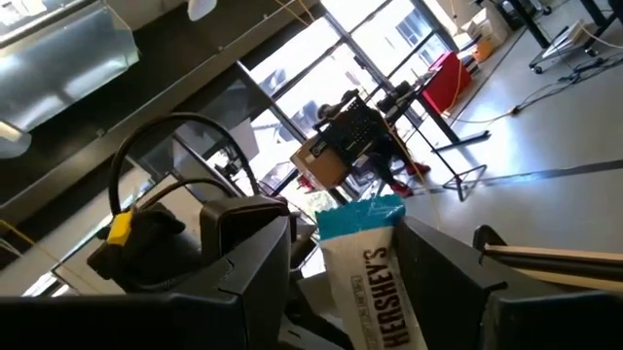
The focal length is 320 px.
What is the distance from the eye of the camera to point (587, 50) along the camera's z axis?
2679mm

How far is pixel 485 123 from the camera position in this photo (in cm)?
312.9

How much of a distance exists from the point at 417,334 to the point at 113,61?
309.8 cm

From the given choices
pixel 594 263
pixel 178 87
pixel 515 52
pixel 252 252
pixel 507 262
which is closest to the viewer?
pixel 252 252

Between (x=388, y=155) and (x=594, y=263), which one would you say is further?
(x=388, y=155)

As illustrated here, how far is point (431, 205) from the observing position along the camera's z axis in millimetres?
2710

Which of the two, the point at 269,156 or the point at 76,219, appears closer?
the point at 76,219

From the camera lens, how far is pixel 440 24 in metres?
4.626

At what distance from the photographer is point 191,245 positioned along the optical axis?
236 millimetres

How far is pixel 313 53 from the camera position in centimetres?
393.4

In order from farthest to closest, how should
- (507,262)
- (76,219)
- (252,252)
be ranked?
1. (76,219)
2. (507,262)
3. (252,252)

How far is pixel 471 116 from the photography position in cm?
350.6

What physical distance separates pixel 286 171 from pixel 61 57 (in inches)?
85.57

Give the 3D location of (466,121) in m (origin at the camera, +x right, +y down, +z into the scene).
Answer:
(1.679, -0.603, 3.525)

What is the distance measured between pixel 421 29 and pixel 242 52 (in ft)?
8.886

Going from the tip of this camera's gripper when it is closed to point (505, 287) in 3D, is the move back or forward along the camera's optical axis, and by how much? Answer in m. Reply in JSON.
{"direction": "back", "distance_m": 0.049}

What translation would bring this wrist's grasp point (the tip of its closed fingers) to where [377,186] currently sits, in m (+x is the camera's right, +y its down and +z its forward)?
(0.650, 0.110, 3.381)

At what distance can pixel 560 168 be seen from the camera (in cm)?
192.9

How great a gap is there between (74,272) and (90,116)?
139.4 centimetres

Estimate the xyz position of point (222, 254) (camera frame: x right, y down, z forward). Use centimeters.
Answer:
(-5.6, 4.7, 18.6)

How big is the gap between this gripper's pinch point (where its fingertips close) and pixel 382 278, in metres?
0.020

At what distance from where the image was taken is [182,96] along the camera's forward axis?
10.326 ft

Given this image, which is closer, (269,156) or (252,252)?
(252,252)

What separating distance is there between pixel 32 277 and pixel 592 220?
13.005ft

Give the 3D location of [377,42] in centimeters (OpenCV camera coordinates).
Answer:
(82.0, -182.1, 431.0)

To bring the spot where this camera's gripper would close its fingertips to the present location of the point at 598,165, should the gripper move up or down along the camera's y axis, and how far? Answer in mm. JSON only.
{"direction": "up", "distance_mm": 67}

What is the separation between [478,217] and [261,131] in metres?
2.384
